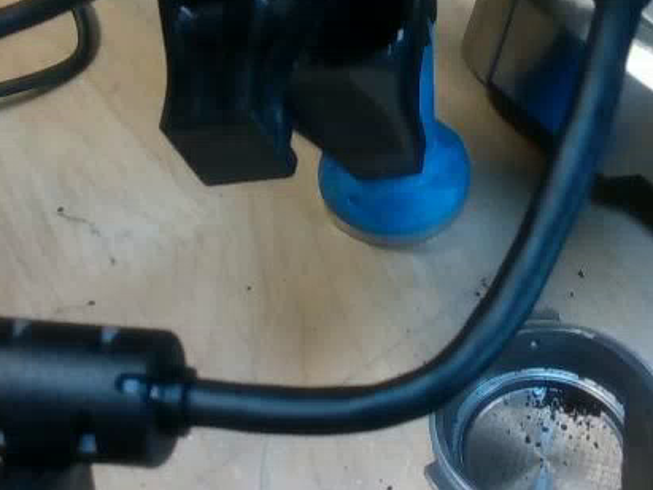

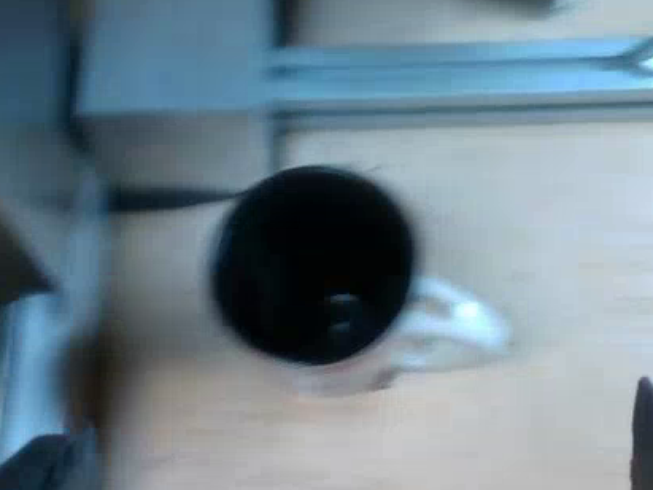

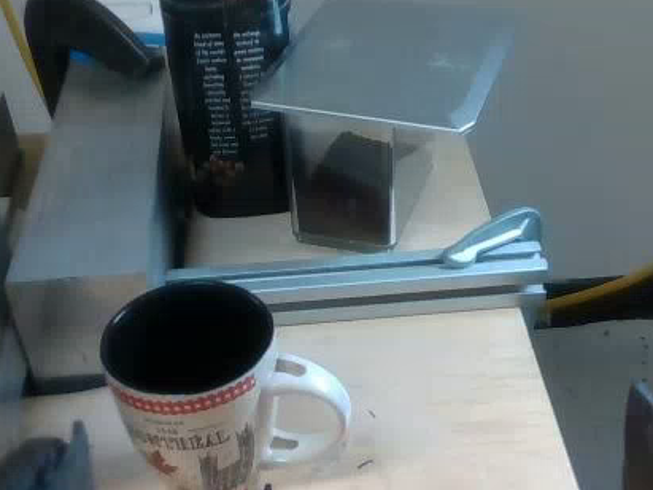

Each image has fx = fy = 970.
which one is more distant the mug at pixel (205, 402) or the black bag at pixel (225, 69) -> The black bag.
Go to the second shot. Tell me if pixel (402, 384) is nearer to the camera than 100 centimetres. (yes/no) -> Yes.
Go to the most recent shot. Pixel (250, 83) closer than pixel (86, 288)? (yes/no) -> No.
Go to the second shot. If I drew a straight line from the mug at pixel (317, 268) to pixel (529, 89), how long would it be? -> 14.7 centimetres.
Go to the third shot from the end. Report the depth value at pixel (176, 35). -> 19.6 centimetres.
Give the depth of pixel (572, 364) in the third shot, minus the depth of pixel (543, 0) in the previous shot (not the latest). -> 117.5 centimetres.
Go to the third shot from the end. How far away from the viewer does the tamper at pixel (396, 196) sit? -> 30.5 centimetres.
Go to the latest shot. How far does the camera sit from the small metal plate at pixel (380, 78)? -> 62.5 centimetres.
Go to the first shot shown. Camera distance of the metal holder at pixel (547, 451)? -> 26.6 centimetres.
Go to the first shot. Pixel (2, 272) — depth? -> 32.6 centimetres.
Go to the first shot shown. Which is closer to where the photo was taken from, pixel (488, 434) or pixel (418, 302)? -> Pixel (488, 434).
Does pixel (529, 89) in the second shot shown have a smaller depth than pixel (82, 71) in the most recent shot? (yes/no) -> Yes.
